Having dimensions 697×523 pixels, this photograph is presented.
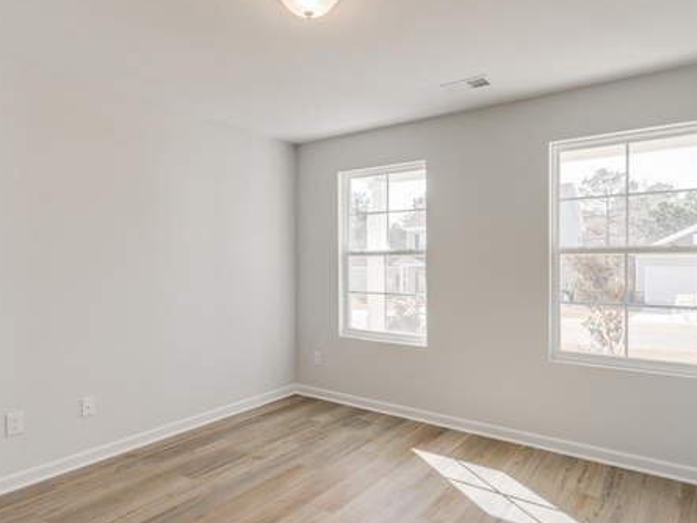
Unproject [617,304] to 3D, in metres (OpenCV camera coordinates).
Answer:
(1.80, 0.29, 3.19)

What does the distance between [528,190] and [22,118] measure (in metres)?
3.32

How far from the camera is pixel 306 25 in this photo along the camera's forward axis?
244cm

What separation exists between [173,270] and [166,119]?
114 cm

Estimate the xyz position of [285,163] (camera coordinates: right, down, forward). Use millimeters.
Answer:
(-623, -965, 4723)

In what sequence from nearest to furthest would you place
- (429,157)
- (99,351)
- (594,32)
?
(594,32) → (99,351) → (429,157)

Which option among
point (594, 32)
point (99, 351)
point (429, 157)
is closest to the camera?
point (594, 32)

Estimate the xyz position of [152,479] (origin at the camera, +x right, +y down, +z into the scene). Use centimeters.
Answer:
(-121, 135, 287)

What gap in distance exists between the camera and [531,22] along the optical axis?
95.8 inches

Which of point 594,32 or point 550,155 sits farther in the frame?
point 550,155

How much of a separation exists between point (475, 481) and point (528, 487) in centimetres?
30

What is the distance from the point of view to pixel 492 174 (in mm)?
3637

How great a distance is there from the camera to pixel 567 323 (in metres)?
3.38

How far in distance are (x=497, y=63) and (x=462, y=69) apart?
0.21m

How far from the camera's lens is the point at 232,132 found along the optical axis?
415 cm

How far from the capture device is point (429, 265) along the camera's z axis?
3.96 m

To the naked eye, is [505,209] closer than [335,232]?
Yes

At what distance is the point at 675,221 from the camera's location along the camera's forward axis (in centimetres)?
300

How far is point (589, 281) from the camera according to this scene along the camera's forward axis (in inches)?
130

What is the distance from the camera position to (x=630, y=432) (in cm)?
306

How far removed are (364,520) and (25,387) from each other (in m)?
2.14

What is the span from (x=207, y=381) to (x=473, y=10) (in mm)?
3245
